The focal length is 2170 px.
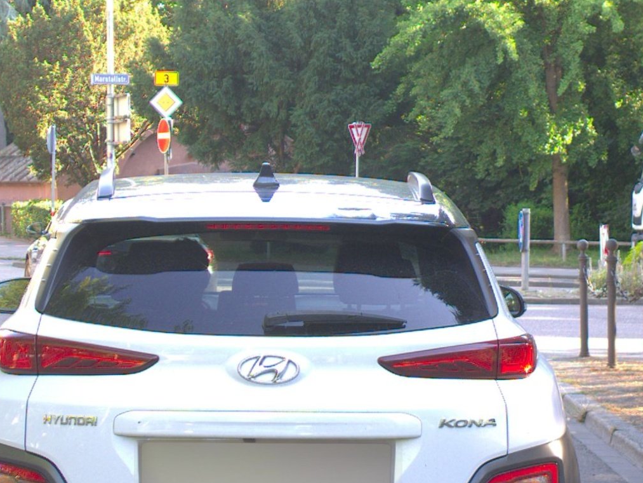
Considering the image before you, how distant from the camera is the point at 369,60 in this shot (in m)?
50.6

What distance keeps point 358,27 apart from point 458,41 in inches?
101

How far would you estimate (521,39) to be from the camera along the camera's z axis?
46.9 meters

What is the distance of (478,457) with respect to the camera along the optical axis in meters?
5.55

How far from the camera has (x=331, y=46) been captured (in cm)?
5090

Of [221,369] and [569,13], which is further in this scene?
[569,13]

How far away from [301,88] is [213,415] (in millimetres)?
45996

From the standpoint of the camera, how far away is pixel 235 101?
170ft

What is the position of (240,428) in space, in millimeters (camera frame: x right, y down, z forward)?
(-203, 464, 5456)

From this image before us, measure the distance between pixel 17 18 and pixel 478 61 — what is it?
27.0 m

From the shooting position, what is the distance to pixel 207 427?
5.47 m

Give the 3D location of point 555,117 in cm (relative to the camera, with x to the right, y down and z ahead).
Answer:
(528, -279, 4922)

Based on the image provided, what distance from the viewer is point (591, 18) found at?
157ft

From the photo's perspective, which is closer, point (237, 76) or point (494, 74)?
point (494, 74)

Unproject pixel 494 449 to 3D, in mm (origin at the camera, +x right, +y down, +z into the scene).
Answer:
(443, 528, 5571)

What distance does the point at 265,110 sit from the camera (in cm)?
5237

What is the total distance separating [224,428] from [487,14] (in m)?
43.4

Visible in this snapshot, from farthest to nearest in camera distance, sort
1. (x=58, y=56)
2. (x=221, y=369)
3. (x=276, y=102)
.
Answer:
(x=58, y=56)
(x=276, y=102)
(x=221, y=369)

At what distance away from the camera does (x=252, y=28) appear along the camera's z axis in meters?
51.7

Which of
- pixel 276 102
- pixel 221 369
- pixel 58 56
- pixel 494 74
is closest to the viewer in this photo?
pixel 221 369

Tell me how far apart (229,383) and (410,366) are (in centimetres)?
47

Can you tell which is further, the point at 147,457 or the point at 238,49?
the point at 238,49

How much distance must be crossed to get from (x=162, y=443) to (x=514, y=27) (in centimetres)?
4221
